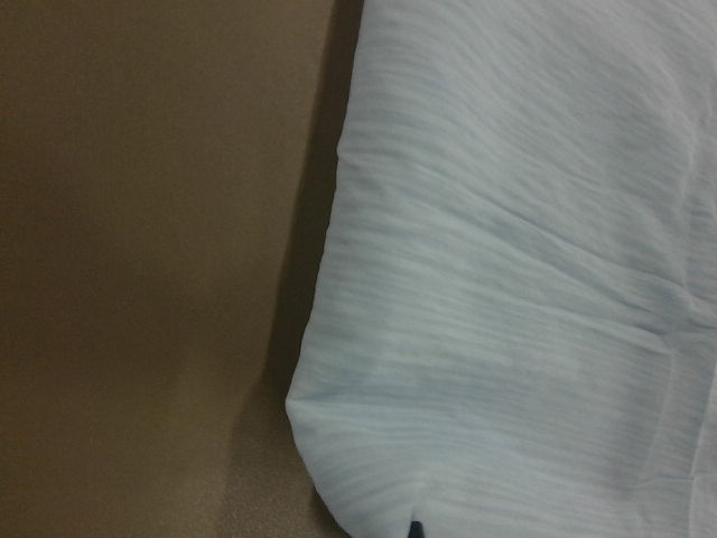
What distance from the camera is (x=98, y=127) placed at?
0.476 feet

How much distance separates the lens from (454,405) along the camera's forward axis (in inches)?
7.14

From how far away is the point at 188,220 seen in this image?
0.510 feet

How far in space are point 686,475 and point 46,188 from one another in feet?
0.936

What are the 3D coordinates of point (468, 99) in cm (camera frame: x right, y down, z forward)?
(3.6, -5.7, 17.1)

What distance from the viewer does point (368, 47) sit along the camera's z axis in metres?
0.160

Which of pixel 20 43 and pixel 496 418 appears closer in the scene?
pixel 20 43

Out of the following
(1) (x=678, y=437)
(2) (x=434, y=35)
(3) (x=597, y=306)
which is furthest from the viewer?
(1) (x=678, y=437)

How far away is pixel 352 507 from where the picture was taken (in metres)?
0.147

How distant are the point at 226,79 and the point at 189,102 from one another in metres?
0.013

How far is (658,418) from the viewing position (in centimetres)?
23.4

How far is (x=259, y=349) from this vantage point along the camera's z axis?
166mm

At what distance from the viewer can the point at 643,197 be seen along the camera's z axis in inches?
8.76

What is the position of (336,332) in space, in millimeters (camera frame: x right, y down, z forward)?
(-7, 18, 154)

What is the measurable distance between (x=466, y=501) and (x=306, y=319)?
8.5 cm

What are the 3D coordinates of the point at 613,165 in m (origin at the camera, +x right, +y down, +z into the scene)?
(0.105, -0.044, 0.215)

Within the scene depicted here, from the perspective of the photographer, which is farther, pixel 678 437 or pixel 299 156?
pixel 678 437

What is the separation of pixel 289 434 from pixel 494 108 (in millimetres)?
131

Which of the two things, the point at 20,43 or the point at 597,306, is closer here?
the point at 20,43

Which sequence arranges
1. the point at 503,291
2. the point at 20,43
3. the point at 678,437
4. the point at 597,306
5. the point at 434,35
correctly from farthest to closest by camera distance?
the point at 678,437
the point at 597,306
the point at 503,291
the point at 434,35
the point at 20,43

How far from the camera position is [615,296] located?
8.63 inches

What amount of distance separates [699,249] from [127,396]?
9.57 inches
